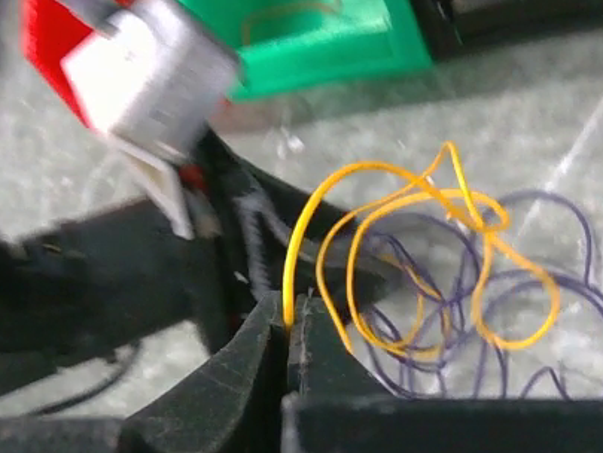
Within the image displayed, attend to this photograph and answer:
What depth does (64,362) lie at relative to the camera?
0.810 ft

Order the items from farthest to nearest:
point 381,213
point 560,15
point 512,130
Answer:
point 381,213 → point 512,130 → point 560,15

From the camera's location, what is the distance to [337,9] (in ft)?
1.194

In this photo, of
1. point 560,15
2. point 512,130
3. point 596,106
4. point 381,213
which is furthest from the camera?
point 381,213

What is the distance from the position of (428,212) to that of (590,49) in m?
0.107

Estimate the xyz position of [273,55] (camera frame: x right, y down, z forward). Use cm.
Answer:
(-1.4, -8.8, 33.4)

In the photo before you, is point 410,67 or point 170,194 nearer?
point 170,194

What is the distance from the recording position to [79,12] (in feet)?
0.650

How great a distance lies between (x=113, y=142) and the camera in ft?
0.650

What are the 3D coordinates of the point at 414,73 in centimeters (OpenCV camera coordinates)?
(6.0, -8.0, 34.0)

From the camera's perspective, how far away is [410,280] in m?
0.335

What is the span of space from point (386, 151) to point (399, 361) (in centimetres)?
11.1

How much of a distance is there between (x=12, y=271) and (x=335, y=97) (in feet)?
0.685

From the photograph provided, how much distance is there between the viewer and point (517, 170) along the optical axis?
12.12 inches

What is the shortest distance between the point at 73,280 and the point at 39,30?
22.3cm

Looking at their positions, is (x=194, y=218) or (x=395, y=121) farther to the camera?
(x=395, y=121)

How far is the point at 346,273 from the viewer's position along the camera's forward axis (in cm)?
28.7

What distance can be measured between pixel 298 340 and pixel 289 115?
0.283m

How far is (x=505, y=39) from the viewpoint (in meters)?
0.282

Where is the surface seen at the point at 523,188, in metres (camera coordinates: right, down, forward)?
(0.106, -0.018, 0.306)

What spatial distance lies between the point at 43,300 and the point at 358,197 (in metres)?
0.177

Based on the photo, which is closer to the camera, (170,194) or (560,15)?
(170,194)

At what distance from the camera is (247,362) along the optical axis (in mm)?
100
